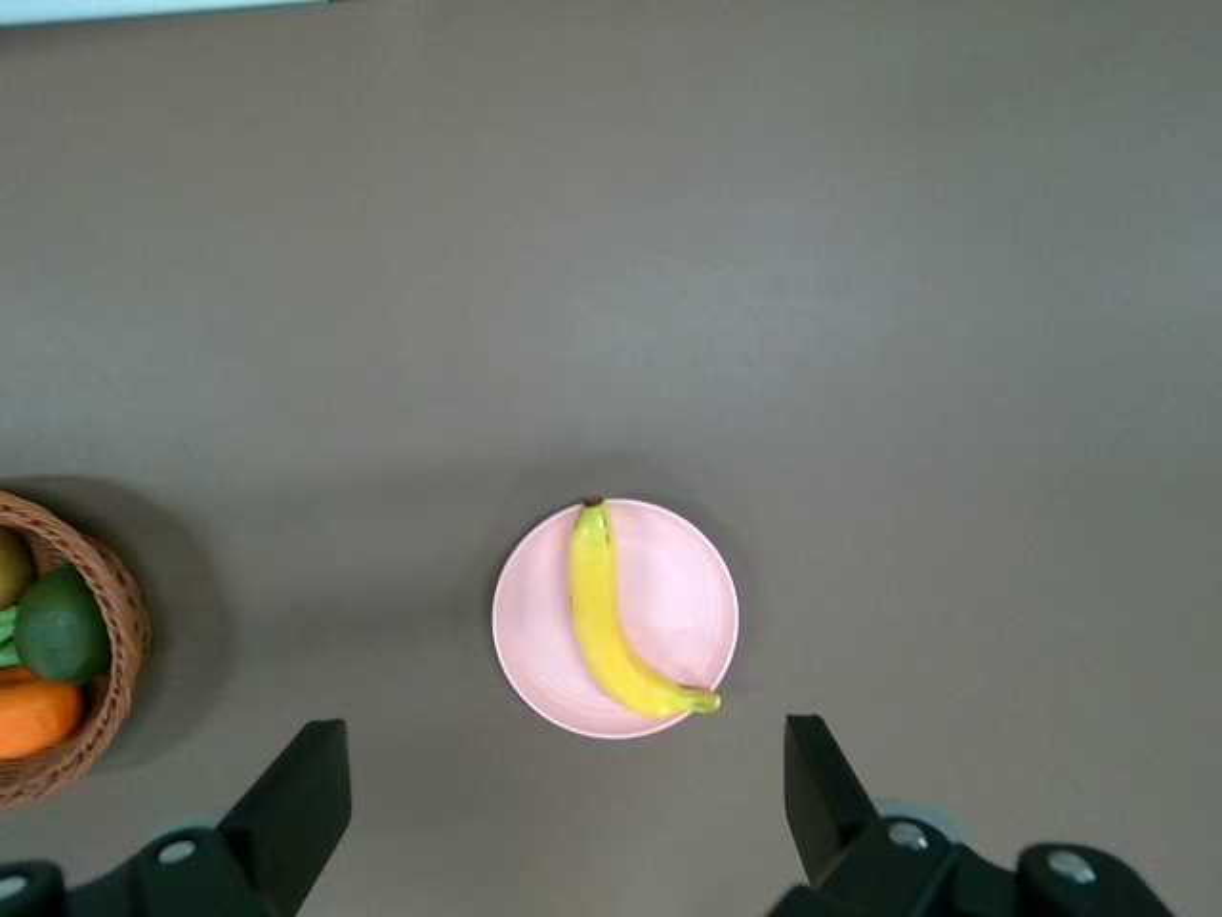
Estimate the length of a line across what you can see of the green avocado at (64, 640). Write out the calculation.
True size ≈ 7.9 cm
Edge pixels: (33, 585), (87, 680)
Apparent size = √((87 − 33)² + (680 − 585)²) = 109 px
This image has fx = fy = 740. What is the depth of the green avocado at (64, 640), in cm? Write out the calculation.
Depth = focal length × true size ÷ apparent size = 740 × 7.9 ÷ 109 = 53.6 cm
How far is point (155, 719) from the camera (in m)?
0.61
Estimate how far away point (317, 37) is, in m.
0.57
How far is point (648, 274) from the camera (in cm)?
59.0
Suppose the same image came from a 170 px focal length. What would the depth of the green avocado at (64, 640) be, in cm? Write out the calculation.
Depth = focal length × true size ÷ apparent size = 170 × 7.9 ÷ 109 = 12.3 cm
